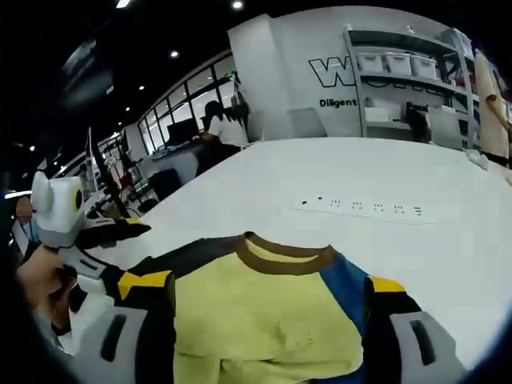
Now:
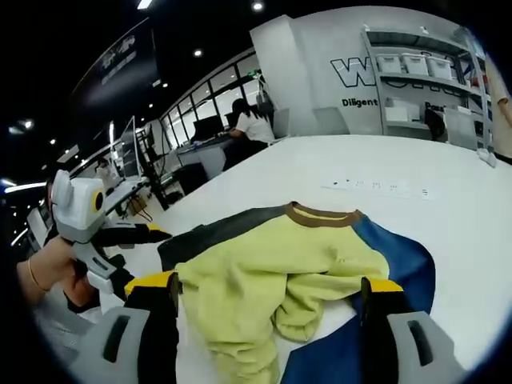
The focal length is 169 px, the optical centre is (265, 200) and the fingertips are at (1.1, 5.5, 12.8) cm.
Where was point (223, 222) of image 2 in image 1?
[171, 255]
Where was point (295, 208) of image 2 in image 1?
[249, 242]
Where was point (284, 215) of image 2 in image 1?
[233, 254]
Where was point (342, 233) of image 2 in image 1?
[307, 283]
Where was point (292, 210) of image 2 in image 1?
[244, 245]
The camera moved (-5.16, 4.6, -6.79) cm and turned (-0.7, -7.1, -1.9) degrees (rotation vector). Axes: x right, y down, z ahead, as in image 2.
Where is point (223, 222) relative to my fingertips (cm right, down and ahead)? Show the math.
Same point in image 1: (171, 255)
Lens distortion: too large to triangulate
Depth ≈ 33.6 cm
Right of the camera ≈ -8.6 cm
Down from the camera ≈ 4.3 cm
From the fingertips = (right, down, depth) - fingertips = (-8.6, 4.3, 33.6) - (1.1, 5.5, 12.8) = (-9.7, -1.2, 20.8) cm
Would the fingertips close on that exact spot? no
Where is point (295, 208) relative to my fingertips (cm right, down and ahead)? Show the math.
Same point in image 1: (249, 242)
Lens distortion: small
Without the rotation = (249, 242) rotated by (0.7, 7.1, 1.9) degrees = (269, 239)
Parallax in y = 239 - 208 = 31 px
Pixels from centre = 239 - 200 = 39 px
Depth = (focal length · move down - pixels from centre · move ahead) / parallax = (169 · 4.6 - 39 · (-6.79)) / 31 = (777.4 - (-264.81)) / 31 = 1042.21 / 31 = 33.6 cm
Right of the camera = (x - centre x) · depth / focal length = (295 - 265) · 33.6 / 169 = 6.0 cm
Down from the camera = (y - centre y) · depth / focal length = (208 - 200) · 33.6 / 169 = 1.6 cm
From the fingertips = (right, down, depth) - fingertips = (6.0, 1.6, 33.6) - (1.1, 5.5, 12.8) = (4.9, -3.9, 20.8) cm
Would the fingertips close on that exact spot? no
